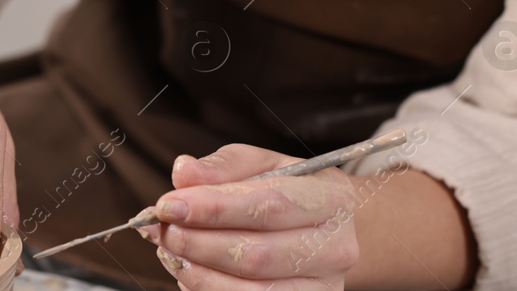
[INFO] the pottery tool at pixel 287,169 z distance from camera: 66.8 cm
